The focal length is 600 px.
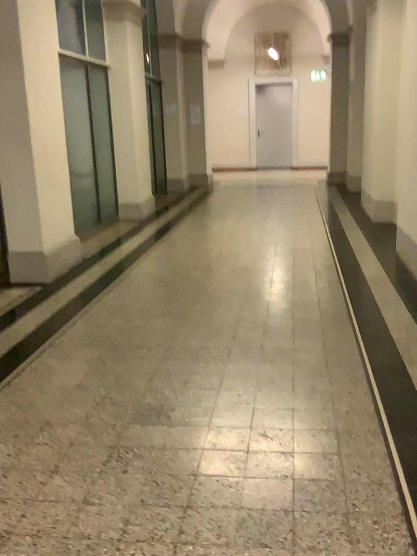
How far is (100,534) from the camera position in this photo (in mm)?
2164

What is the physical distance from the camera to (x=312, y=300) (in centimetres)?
467

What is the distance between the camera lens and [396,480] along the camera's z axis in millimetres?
2360

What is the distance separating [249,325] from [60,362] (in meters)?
1.30

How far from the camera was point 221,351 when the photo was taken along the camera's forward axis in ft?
12.3

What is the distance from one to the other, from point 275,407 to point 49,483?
3.73ft

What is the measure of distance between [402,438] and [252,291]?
241 cm

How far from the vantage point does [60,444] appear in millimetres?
2766

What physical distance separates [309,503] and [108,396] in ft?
4.39

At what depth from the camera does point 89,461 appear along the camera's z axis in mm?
2623

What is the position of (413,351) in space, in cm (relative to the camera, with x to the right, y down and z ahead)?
(126, 45, 363)

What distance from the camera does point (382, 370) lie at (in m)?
3.37

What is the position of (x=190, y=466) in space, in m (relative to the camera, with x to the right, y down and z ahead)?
(-0.07, 0.80, 2.55)

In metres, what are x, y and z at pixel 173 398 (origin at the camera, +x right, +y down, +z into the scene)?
(-0.18, 0.63, 3.16)

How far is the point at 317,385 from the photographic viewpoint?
3241mm

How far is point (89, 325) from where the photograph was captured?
14.2 feet
